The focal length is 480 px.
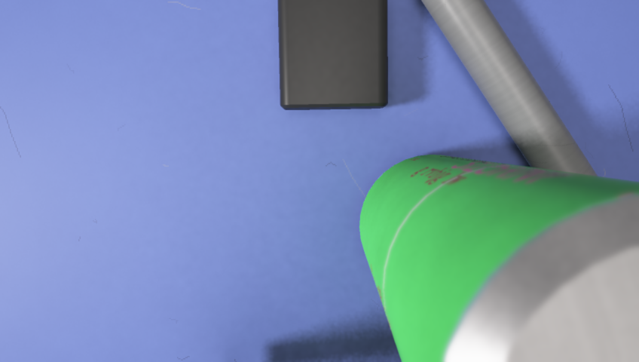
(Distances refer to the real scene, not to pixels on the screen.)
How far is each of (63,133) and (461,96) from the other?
0.498ft

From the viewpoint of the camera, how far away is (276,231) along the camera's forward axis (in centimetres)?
18.6

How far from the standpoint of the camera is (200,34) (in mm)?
179

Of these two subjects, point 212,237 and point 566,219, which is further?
point 212,237

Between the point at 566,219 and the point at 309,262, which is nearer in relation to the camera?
the point at 566,219

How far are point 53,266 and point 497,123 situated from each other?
0.180m

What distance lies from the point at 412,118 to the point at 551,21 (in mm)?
62

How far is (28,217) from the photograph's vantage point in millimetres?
186

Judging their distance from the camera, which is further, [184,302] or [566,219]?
[184,302]

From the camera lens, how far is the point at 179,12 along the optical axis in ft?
0.587

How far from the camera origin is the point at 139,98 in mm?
182

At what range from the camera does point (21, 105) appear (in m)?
0.183

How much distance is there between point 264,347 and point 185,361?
3.2 centimetres

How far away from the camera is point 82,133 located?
0.183 meters

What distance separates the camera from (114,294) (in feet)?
0.619

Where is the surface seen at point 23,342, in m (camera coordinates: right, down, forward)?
(-0.118, 0.064, 0.191)

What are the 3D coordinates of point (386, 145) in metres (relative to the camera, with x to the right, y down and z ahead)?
(0.025, -0.013, 0.182)

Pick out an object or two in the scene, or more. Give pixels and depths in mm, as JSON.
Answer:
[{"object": "marker", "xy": [508, 85], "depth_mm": 163}, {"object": "plug", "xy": [333, 54], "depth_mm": 164}, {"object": "can", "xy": [504, 262], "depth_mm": 54}]
